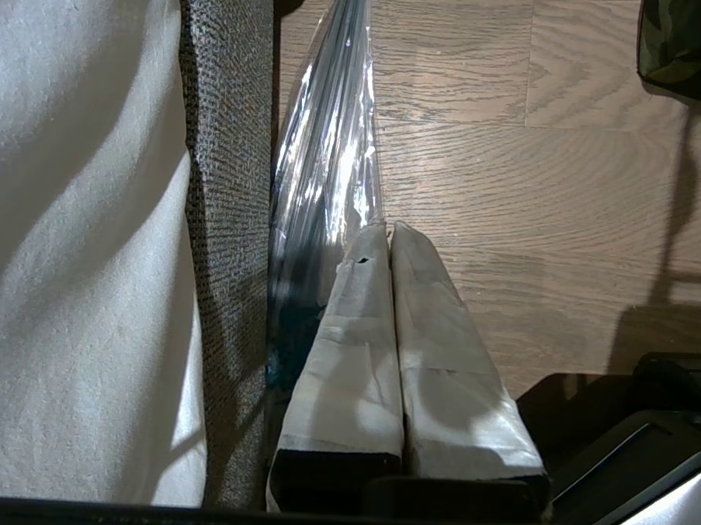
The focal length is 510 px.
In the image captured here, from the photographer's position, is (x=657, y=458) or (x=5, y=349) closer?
(x=5, y=349)

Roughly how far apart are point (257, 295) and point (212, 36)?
0.198 m

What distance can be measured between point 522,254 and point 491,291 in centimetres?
5.2

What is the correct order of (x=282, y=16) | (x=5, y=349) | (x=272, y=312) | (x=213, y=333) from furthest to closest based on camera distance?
(x=282, y=16) > (x=272, y=312) > (x=213, y=333) > (x=5, y=349)

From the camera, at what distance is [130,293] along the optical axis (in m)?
0.163

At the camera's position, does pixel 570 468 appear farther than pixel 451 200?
No

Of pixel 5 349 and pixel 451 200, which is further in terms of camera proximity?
pixel 451 200

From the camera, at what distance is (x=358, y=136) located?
0.507 m

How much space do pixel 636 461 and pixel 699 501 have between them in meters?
0.042

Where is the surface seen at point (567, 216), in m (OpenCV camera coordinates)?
(0.234, -0.050, 0.547)

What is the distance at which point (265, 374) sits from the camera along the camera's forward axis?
47.2cm

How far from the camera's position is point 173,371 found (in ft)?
0.635

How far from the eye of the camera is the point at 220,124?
0.847 ft

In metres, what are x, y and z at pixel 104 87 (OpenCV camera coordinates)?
(-0.073, -0.052, 0.146)

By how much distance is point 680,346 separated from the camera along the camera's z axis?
56.1 cm

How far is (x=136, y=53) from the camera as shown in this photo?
168mm

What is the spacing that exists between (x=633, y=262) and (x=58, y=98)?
1.888 feet

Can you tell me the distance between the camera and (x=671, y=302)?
555 mm

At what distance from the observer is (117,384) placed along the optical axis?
14.7 cm

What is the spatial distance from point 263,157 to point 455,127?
0.792ft

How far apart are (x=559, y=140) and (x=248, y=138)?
36.0 centimetres

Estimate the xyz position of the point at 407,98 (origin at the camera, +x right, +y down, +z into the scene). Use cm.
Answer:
(6.1, -17.5, 53.6)

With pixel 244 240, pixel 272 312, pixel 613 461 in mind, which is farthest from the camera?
pixel 272 312
